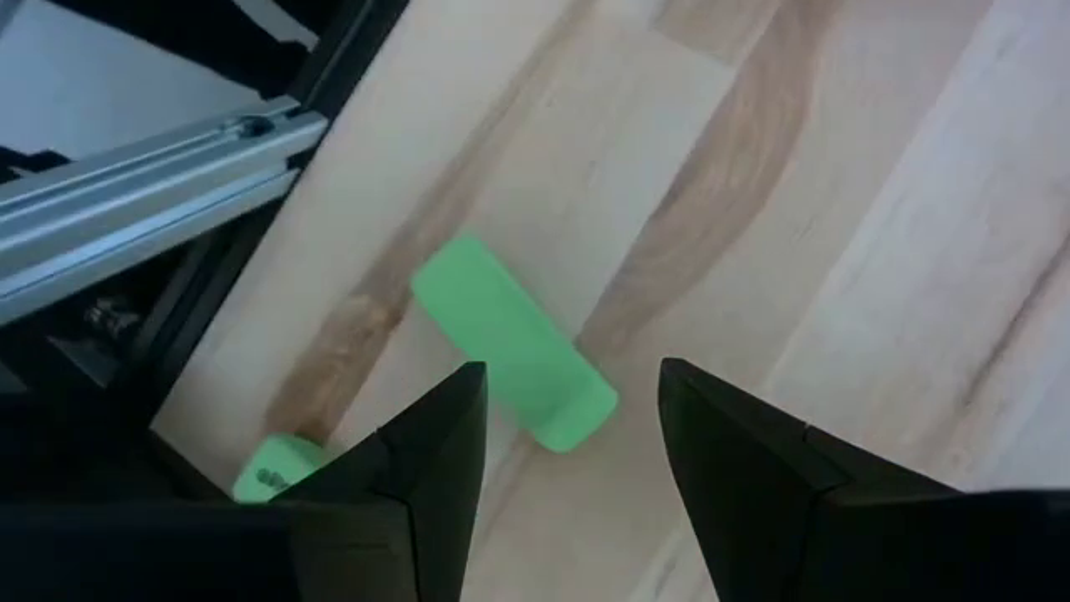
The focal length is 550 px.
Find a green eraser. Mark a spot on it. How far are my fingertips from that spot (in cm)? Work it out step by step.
Where the fingertips would meet: at (586, 390), depth: about 10.9 cm
Green eraser: at (544, 378), depth: about 12.8 cm
Forward = object depth - fingertip depth = 12.8 - 10.9 = 1.9 cm
Right of the fingertips: about -0.8 cm
Down from the fingertips: about 0.1 cm
Total distance = sqrt(forward^2 + right^2 + down^2) = sqrt(1.9^2 + (-0.8)^2 + 0.1^2) = 2.1 cm
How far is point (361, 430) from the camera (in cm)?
14.9
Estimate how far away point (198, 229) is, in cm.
14.5
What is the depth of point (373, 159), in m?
0.159
